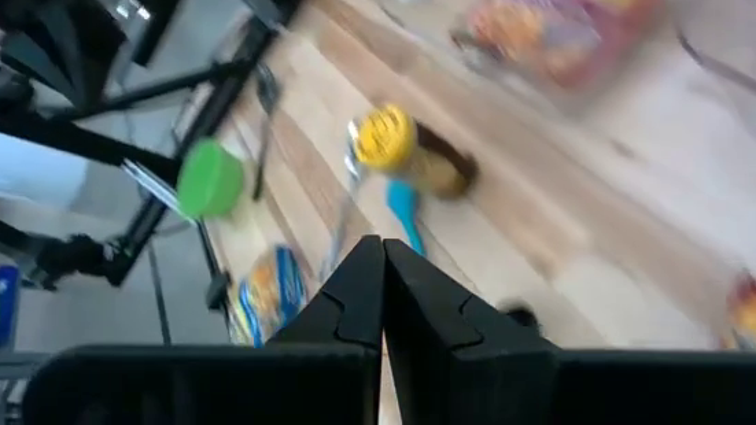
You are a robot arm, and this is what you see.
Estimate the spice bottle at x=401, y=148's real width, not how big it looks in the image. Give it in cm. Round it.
4
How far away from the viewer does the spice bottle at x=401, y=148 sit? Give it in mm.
313
